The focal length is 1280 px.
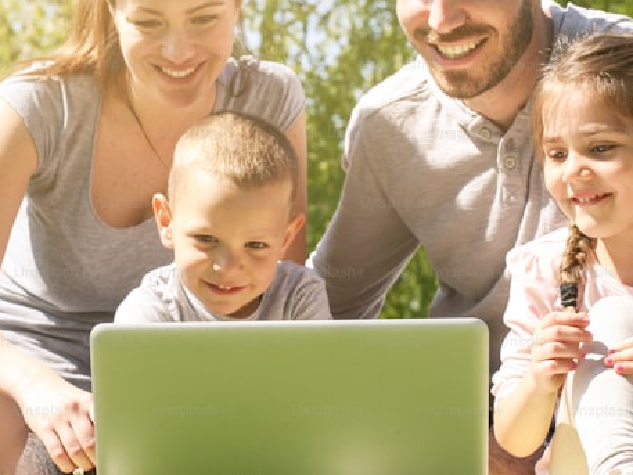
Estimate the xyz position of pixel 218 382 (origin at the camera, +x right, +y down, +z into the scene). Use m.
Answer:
(-0.19, 0.27, 2.42)

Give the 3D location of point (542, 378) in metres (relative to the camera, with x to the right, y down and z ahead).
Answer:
(0.53, 0.33, 3.01)

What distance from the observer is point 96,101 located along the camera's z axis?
12.8ft

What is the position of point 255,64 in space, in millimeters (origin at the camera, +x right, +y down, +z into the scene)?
(-199, -564, 4177)

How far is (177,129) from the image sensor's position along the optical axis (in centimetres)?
399

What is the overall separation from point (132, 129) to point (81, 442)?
1.35m

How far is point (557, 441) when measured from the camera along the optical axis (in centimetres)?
309

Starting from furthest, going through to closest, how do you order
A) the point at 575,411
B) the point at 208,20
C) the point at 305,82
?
the point at 305,82 > the point at 208,20 > the point at 575,411

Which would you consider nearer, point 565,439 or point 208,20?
point 565,439

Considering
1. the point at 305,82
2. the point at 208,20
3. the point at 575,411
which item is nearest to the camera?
the point at 575,411

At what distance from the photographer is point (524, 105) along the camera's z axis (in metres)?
3.95

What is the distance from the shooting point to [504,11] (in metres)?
3.88

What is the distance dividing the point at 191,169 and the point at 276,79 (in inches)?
34.5

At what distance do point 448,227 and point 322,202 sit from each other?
5890mm

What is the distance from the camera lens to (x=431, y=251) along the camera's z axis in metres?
4.26

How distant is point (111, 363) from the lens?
2.41m

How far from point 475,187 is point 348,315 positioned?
0.70 meters

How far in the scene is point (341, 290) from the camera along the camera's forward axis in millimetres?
4388

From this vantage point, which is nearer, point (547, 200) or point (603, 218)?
point (603, 218)

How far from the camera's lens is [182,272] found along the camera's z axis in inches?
132

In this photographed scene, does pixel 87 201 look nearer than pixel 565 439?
No

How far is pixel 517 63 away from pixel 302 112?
0.76 m

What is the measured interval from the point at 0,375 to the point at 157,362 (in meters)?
0.97
